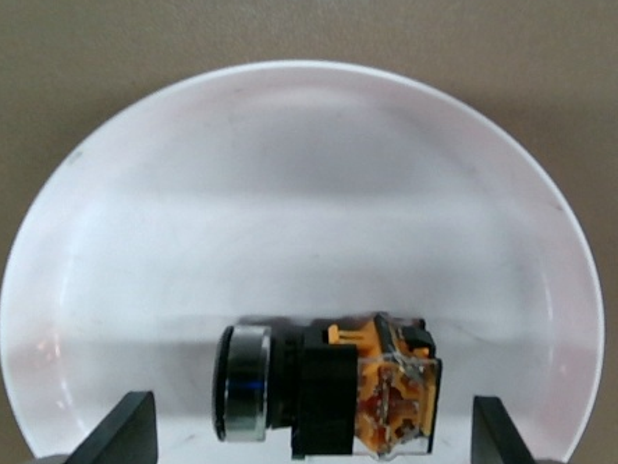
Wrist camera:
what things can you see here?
a push-button switch, a plate and two gripper fingers
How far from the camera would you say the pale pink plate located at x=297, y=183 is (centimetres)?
17.0 cm
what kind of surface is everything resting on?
a plain brown surface
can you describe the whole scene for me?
a round white plate with a raised rim sits on a plain brown surface. a switch-like part lies on its side in it, with a black and silver end and a clear housing showing orange pieces inside. two dark gripper fingers show at the bottom, one on either side of the part.
